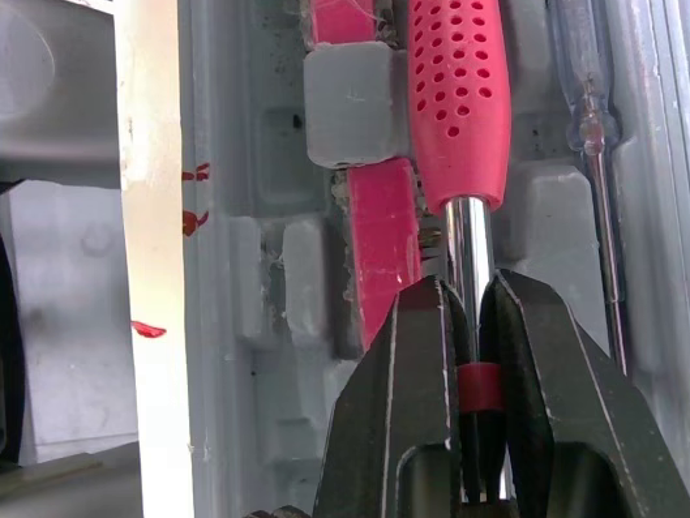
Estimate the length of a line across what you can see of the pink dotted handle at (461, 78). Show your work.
Real size ≈ 2.1 cm
Opposite edges: (408, 80), (507, 77)
Size in pixels = √((507 - 408)² + (80 - 77)²) = 99 px
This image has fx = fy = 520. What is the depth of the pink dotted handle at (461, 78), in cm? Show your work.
Distance from the camera = focal length · real size / size in pixels = 520 · 2.1 / 99 = 11.0 cm
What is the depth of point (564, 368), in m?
0.07
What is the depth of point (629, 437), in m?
0.06
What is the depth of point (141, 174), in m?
0.15
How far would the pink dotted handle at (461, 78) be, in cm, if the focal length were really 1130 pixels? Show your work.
Distance from the camera = focal length · real size / size in pixels = 1130 · 2.1 / 99 = 24.0 cm
